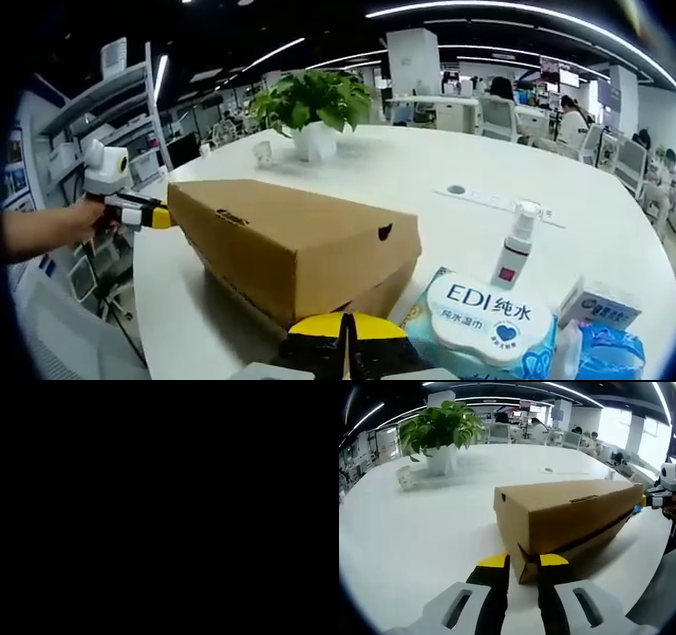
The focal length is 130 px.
From this vantage point, how far off is the brown cardboard shoe box @ (570, 515)? (in inches) Just the number. -> 4.0
Give the 3D distance separating the potted plant @ (440, 427) and the brown cardboard shoe box @ (570, 515). (in inches) Just the number. -> 17.9
Pixel (439, 449) nearer to the lens than the potted plant @ (440, 427)? True or false? -> False.
I'd like the distance from the camera to pixel (415, 487). (in inches) Just the number. -> 15.4
For pixel (436, 479) and pixel (499, 397), whose distance to the camera is larger? -> pixel (499, 397)
Which one is more distant from the lens: pixel (591, 429) or pixel (579, 572)? -> pixel (591, 429)
